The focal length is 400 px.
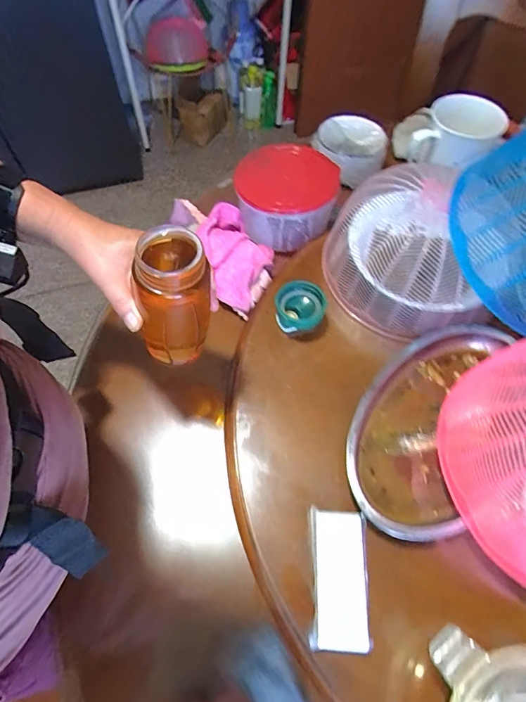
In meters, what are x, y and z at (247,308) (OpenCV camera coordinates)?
(-0.021, -0.060, 0.561)

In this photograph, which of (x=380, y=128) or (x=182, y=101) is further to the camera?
(x=182, y=101)

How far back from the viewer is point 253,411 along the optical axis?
1.548ft

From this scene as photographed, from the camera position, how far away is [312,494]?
1.376 feet

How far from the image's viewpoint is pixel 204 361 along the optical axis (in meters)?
0.57

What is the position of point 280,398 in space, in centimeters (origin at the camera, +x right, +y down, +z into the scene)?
(2.1, 5.7, 47.8)

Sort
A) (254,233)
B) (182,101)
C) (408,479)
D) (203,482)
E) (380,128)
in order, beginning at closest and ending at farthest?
1. (408,479)
2. (254,233)
3. (380,128)
4. (203,482)
5. (182,101)

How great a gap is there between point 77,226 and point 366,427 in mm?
357

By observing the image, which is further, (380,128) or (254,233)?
(380,128)

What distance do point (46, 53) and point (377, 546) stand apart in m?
1.75

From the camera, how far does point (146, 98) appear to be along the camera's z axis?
1.98 metres

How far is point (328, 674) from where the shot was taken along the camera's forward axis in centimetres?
35.3

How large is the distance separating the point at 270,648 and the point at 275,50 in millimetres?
1978

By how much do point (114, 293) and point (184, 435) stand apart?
1.929 ft

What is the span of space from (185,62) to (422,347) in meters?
1.63

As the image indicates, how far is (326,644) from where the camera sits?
34.9 cm

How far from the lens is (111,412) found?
1.652ft

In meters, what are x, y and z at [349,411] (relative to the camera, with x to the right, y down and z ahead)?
(0.102, 0.070, 0.467)

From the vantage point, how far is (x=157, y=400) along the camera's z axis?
510 mm

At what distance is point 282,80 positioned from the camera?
1.71m

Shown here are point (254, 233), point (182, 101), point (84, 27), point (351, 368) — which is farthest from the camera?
point (182, 101)

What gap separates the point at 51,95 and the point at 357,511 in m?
1.71
